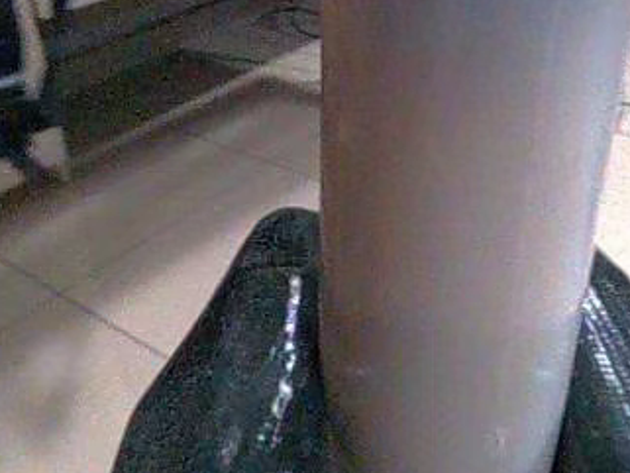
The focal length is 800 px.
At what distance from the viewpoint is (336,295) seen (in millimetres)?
63

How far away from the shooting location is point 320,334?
6.7 cm

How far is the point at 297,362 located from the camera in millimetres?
62

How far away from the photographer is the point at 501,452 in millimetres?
63

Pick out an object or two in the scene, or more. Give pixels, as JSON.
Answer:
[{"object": "smooth pale grey broom handle", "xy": [468, 95]}]

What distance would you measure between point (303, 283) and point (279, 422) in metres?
0.013

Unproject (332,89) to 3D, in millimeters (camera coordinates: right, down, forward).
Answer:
(1, -10, 56)

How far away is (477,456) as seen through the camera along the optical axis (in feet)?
0.206

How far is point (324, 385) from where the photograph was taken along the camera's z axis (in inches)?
2.59

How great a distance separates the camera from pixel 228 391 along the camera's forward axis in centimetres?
6.0

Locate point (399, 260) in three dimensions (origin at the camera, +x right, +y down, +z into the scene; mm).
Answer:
(6, 2, 57)

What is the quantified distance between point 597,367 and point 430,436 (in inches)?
0.56

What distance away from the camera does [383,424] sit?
64 mm

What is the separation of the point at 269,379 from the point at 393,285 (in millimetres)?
12
